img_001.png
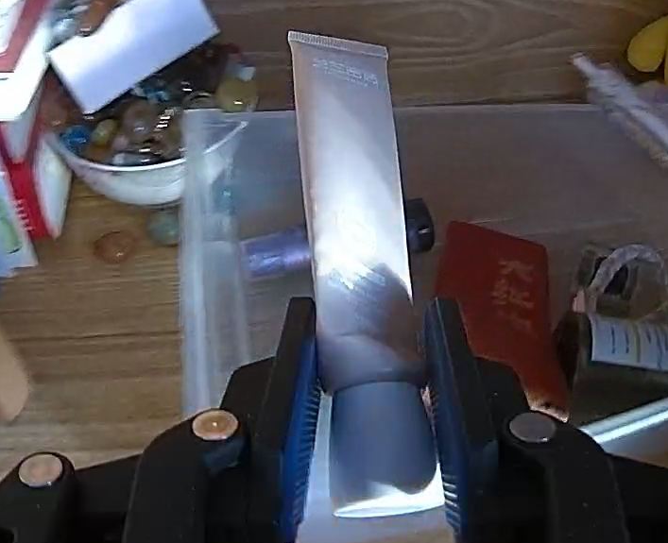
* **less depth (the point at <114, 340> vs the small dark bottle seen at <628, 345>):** small dark bottle seen at <628, 345>
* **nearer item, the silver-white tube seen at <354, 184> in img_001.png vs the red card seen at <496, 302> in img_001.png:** silver-white tube
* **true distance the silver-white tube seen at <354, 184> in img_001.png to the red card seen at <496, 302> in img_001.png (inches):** 5.6
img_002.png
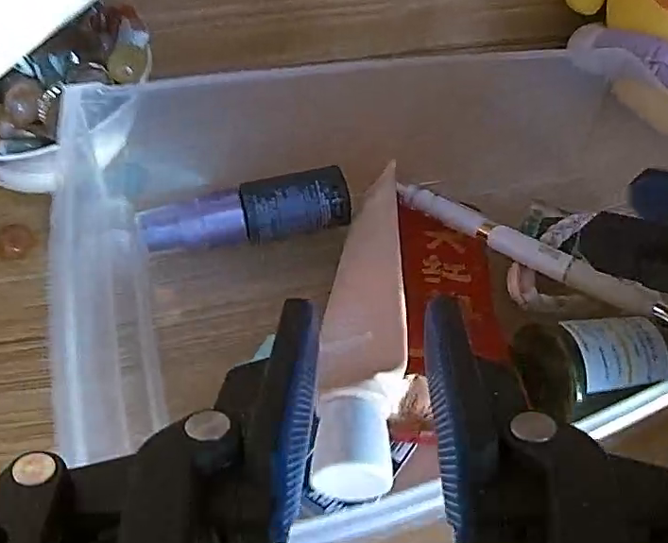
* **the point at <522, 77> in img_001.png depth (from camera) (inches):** 15.0
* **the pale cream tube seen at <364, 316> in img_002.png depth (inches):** 7.4
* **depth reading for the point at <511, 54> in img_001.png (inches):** 14.4
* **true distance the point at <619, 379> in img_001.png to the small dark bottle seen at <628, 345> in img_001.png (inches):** 0.5
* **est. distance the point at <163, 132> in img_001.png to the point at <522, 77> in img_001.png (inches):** 10.3
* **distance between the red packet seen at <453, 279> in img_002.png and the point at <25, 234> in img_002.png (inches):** 7.6
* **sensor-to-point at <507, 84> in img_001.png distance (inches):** 15.1
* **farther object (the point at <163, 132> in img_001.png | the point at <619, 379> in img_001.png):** point at <163, 132> in img_001.png
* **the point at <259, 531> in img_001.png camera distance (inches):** 2.7
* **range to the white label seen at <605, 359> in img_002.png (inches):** 6.9
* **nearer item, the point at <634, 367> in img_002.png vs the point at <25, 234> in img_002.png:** point at <634, 367> in img_002.png
